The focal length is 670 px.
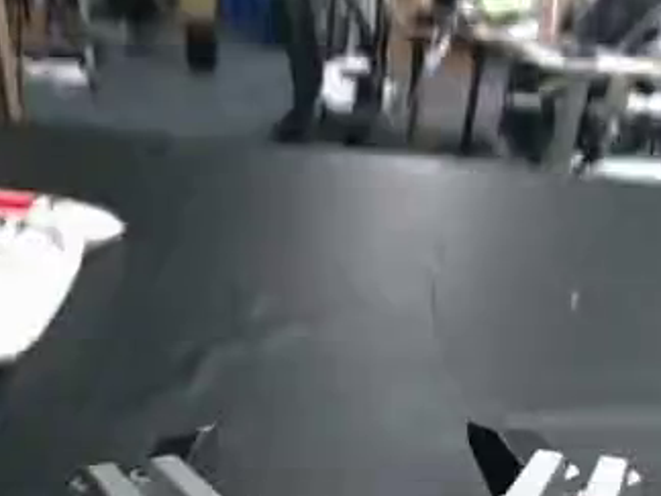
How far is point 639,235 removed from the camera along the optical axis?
634mm

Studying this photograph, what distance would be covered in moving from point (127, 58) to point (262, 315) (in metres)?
5.64

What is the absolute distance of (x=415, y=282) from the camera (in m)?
0.50

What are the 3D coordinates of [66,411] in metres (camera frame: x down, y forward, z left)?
(0.082, 0.326, 0.133)

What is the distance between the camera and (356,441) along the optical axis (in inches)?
12.95

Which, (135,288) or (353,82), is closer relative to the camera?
(135,288)

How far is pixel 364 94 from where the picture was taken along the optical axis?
6.892ft

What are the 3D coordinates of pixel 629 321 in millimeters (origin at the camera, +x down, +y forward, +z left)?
(52, 475, -213)

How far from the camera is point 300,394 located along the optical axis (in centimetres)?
35.9

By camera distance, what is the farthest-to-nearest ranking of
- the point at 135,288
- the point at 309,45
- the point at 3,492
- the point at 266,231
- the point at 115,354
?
1. the point at 309,45
2. the point at 266,231
3. the point at 135,288
4. the point at 115,354
5. the point at 3,492

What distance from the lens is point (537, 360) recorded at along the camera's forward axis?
416 millimetres

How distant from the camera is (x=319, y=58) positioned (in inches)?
74.43

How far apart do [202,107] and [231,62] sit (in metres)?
1.67

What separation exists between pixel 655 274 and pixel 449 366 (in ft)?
0.85

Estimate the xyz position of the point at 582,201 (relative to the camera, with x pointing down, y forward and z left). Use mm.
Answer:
(-49, 714, -267)

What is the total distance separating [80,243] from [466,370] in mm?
278

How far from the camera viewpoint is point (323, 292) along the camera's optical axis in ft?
1.54

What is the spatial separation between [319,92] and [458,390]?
1579mm

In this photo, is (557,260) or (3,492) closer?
(3,492)

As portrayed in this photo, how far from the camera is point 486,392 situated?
37.8cm

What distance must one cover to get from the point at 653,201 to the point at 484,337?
40.9 cm

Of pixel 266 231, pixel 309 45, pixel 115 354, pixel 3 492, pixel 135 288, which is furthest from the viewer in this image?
pixel 309 45

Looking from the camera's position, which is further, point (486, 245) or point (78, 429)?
point (486, 245)
